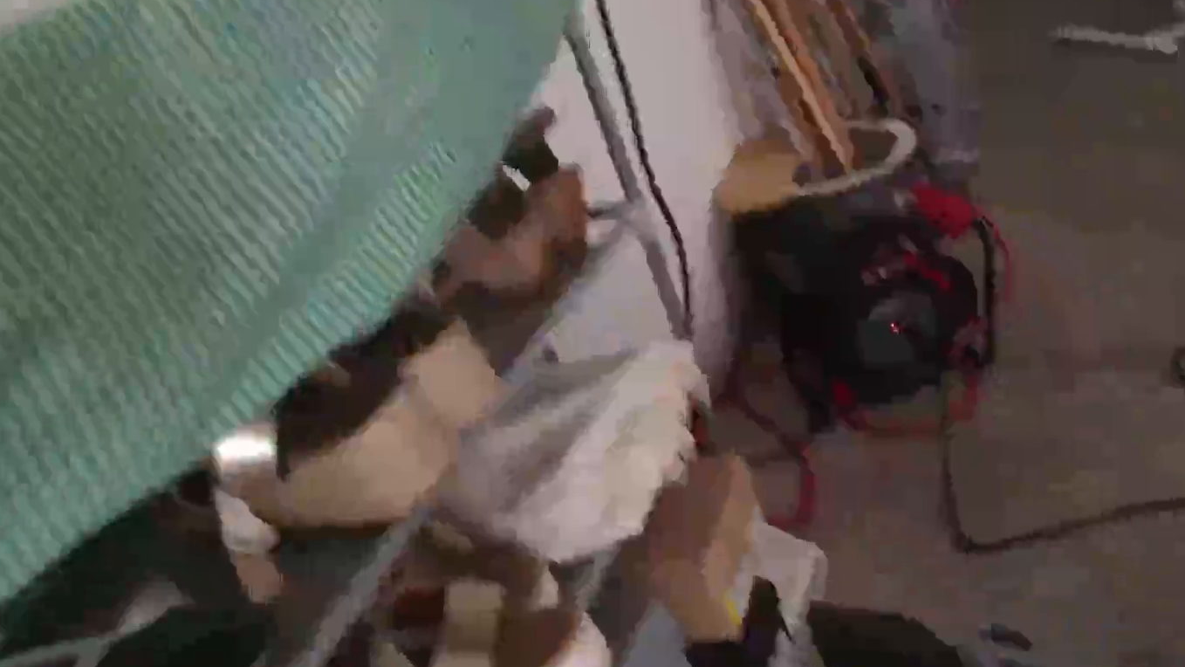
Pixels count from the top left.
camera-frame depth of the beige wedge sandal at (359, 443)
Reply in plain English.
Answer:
The depth is 42.8 cm.
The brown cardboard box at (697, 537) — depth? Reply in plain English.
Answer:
Maybe 70.5 cm.
